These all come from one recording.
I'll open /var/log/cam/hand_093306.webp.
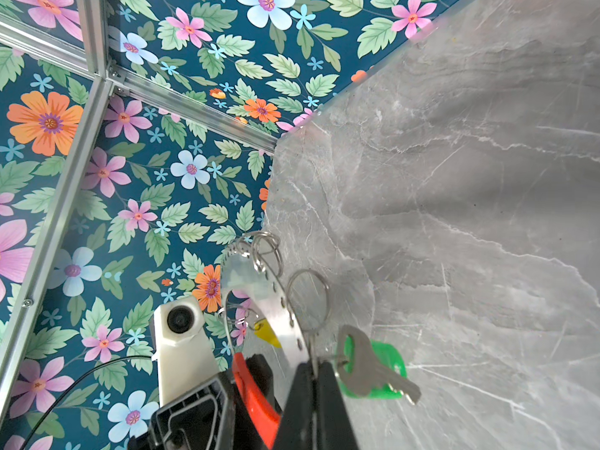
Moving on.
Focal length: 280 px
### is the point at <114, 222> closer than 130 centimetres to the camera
yes

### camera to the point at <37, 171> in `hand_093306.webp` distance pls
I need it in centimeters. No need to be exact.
56 centimetres

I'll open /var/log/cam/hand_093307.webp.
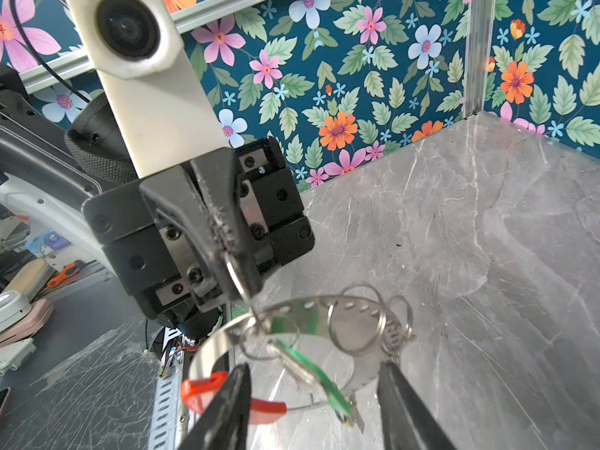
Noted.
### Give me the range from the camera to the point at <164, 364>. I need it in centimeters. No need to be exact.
47 centimetres

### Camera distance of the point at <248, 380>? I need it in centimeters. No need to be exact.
9 centimetres

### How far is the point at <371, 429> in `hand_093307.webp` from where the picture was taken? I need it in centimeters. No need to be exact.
33 centimetres

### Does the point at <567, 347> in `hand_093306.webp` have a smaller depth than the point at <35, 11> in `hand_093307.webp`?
yes

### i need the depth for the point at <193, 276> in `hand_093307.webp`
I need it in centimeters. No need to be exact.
14 centimetres

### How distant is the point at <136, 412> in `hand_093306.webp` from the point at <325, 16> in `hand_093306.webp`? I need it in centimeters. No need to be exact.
77 centimetres

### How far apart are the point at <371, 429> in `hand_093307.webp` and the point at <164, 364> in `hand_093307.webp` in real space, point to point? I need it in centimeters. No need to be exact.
33 centimetres

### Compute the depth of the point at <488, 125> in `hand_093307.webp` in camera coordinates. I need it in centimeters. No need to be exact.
66 centimetres

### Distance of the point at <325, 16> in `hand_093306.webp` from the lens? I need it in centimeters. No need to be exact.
41 centimetres

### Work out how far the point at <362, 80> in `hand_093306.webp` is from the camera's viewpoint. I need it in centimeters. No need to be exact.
49 centimetres

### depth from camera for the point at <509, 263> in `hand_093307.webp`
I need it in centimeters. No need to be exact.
41 centimetres

